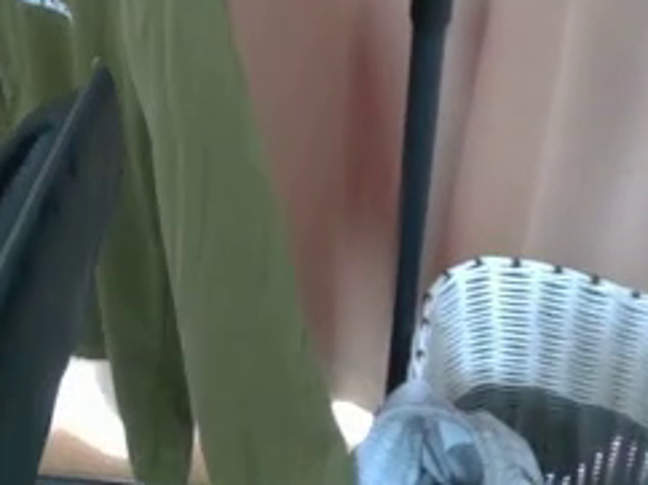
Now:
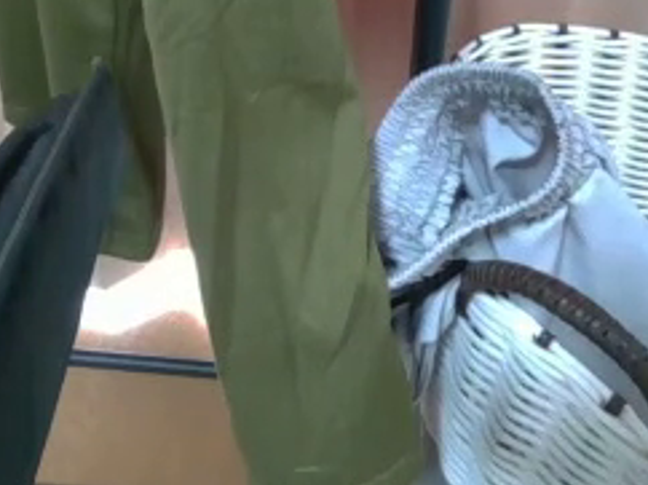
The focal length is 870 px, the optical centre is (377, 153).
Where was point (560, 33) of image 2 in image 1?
[514, 265]
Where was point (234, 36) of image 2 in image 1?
[255, 411]
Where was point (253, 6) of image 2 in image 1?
[268, 394]
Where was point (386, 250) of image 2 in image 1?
out of view
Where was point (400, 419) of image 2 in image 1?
out of view
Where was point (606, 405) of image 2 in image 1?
out of view
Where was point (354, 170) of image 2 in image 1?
out of view
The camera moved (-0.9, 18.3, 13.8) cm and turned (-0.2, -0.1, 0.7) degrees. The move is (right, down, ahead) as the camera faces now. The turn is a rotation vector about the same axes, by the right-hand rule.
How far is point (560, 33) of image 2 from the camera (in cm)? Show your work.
Same point in image 1: (514, 265)
Lens distortion: small
With the camera's turn undone = (514, 265) rotated by (0.2, 0.1, -0.7) degrees = (517, 260)
Parallax in y = 260 - 33 = 227 px
Pixels from centre = 260 - 153 = 107 px
Depth = (focal length * move down - pixels from centre * move ahead) / parallax = (870 * 18.3 - 107 * 13.8) / 227 = (15921 - 1476.6) / 227 = 14444.4 / 227 = 63.6 cm
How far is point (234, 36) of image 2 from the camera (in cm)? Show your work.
Same point in image 1: (255, 411)
Lens distortion: small
With the camera's turn undone = (255, 411) rotated by (0.2, 0.1, -0.7) degrees = (260, 409)
Parallax in y = 409 - 36 = 373 px
Pixels from centre = 409 - 153 = 256 px
Depth = (focal length * move down - pixels from centre * move ahead) / parallax = (870 * 18.3 - 256 * 13.8) / 373 = (15921 - 3532.8) / 373 = 12388.2 / 373 = 33.2 cm
